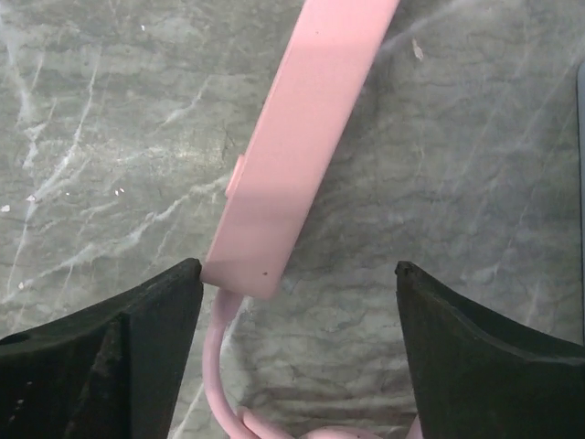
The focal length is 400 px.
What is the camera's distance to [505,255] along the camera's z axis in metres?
0.174

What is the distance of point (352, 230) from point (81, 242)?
12.5cm

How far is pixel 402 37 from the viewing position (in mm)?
161

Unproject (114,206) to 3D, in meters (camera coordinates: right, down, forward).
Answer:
(-0.080, -0.006, 0.184)

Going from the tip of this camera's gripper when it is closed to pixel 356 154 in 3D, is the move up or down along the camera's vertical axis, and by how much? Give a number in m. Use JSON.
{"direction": "up", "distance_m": 0.046}

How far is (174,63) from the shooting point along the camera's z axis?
0.559 feet

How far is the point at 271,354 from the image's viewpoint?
0.191 m

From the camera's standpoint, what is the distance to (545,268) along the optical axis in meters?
0.174

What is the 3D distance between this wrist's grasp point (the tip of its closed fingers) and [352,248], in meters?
0.039

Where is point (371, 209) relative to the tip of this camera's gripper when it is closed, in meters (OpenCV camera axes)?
(0.033, -0.022, 0.026)

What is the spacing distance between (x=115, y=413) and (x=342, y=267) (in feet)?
0.381

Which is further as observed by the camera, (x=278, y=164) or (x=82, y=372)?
(x=278, y=164)

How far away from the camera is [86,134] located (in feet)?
0.586

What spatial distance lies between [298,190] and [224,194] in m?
0.063

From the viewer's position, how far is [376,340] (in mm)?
186

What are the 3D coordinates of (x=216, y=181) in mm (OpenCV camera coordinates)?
(-34, -17, 178)

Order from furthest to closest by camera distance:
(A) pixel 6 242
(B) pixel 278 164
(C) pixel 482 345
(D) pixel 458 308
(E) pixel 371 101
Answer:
(A) pixel 6 242 > (E) pixel 371 101 > (B) pixel 278 164 > (D) pixel 458 308 > (C) pixel 482 345

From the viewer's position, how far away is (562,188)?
16.7cm

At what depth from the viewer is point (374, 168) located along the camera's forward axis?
172 mm

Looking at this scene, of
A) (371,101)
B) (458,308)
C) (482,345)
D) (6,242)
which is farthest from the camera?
(6,242)

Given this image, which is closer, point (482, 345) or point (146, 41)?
point (482, 345)

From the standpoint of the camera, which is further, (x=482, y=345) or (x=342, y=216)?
(x=342, y=216)

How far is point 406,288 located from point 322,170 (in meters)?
0.045

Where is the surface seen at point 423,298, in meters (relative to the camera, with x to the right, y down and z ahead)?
(0.034, 0.021, 0.102)

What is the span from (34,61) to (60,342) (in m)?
0.153

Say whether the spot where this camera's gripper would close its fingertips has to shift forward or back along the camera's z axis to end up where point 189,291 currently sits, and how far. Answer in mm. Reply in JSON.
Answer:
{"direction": "back", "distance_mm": 22}

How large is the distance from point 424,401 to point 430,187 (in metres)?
0.097
